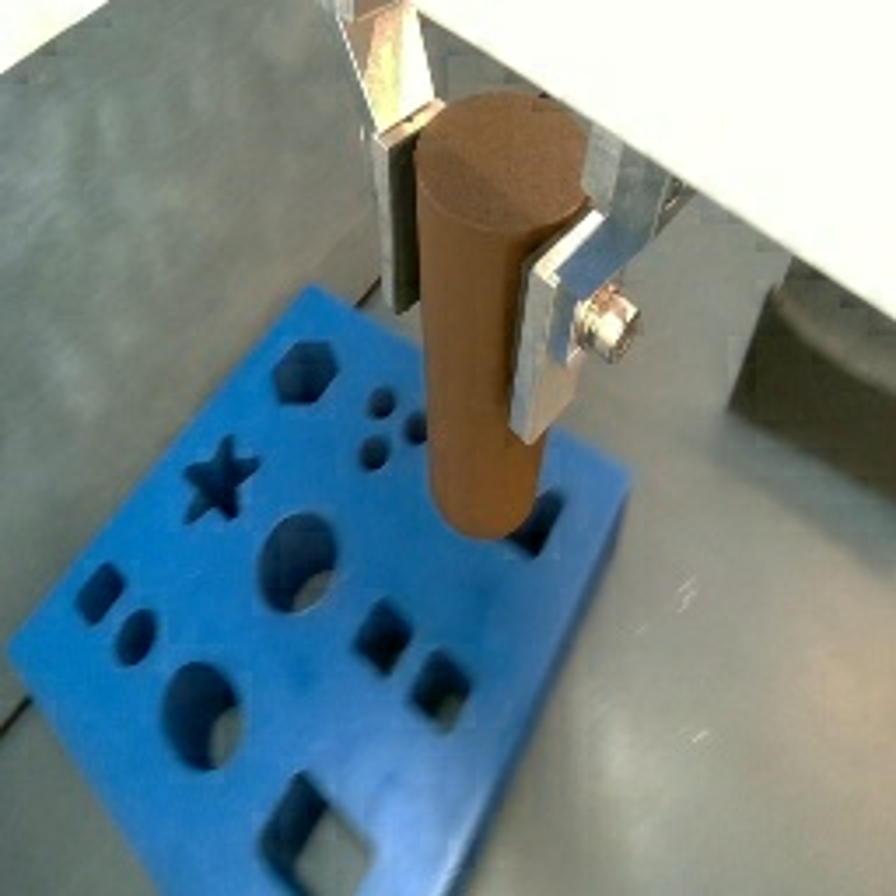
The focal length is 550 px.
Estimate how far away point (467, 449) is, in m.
0.165
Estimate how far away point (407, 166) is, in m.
0.138
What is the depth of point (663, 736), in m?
0.263
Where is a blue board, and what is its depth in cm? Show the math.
Position in the image: (278, 666)
Opposite edges: (117, 519), (517, 750)
Span in the image = √((517 - 117)² + (750 - 519)²) = 462 px
True span ≈ 23.1 cm
Distance = focal length × true span / span in the image = 550 × 23.1 / 462 = 27.5 cm
